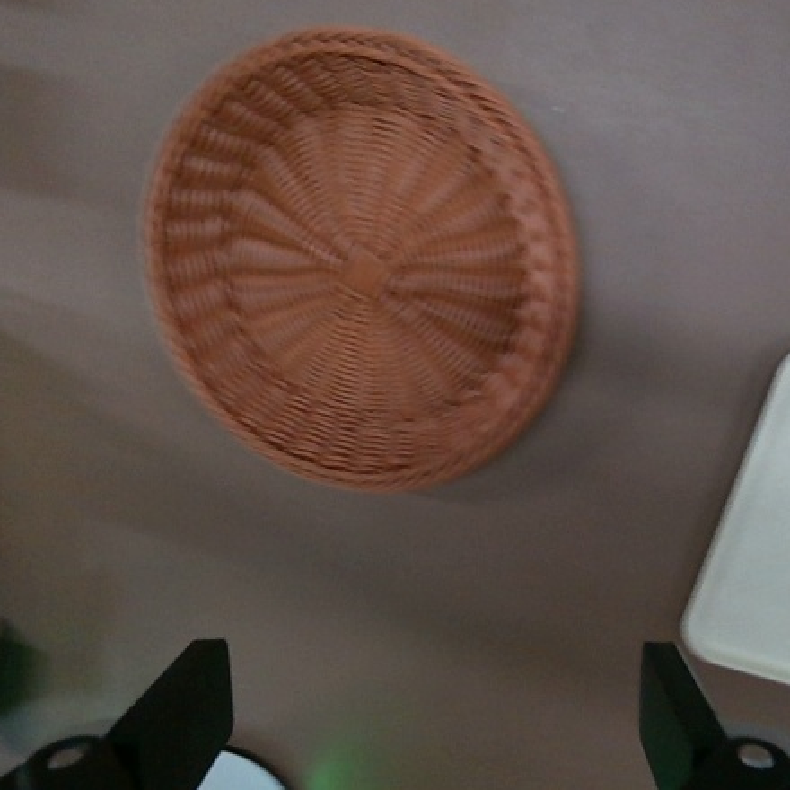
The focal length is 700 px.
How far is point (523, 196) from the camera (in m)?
0.431
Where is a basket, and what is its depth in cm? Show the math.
Pixel: (363, 246)
Edge pixels: (361, 31), (361, 489)
Span in the image = 489 - 31 = 458 px
True span ~ 28.7 cm
Depth = focal length * true span / span in the image = 700 * 28.7 / 458 = 43.9 cm
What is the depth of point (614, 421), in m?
0.500
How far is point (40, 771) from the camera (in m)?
0.100
